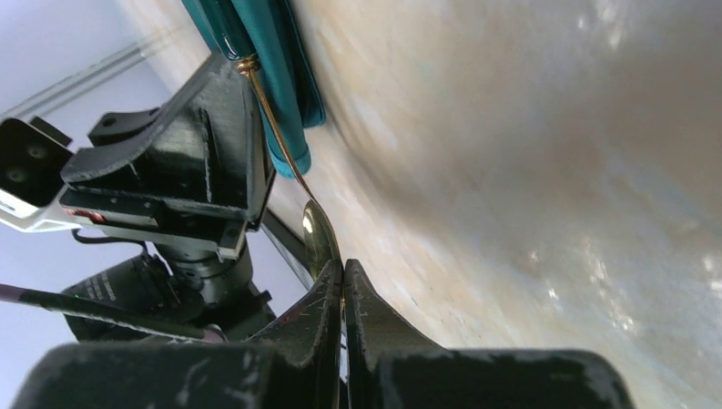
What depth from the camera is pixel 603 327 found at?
0.304 ft

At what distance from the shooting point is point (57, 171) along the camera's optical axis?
0.735ft

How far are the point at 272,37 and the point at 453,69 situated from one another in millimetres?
66

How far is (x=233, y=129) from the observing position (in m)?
0.179

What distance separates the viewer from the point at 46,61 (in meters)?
0.661

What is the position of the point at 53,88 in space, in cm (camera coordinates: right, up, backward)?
(-61.1, 22.9, -76.6)

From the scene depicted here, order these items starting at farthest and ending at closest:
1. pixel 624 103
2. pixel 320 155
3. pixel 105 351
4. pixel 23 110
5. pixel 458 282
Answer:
1. pixel 23 110
2. pixel 320 155
3. pixel 458 282
4. pixel 624 103
5. pixel 105 351

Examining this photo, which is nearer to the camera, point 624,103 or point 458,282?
point 624,103

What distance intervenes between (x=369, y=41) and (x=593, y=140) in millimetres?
58

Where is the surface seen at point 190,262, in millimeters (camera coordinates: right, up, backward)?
(-107, -37, -244)

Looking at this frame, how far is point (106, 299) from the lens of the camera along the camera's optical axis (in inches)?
9.60

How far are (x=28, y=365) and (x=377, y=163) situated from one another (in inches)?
40.33

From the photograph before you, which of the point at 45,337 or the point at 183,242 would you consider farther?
the point at 45,337

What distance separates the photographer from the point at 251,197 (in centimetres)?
19.7

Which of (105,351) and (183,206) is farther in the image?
(183,206)

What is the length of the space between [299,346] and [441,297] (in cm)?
12.4

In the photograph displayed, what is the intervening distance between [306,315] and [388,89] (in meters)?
0.061

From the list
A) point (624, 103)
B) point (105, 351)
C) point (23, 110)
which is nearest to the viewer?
point (105, 351)

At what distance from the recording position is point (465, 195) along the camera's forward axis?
106 mm

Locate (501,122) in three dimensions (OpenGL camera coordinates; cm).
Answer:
(2.8, 1.6, -7.8)

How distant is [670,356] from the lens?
0.262 ft

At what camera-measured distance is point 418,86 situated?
9.3cm

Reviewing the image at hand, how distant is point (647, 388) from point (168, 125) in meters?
0.198
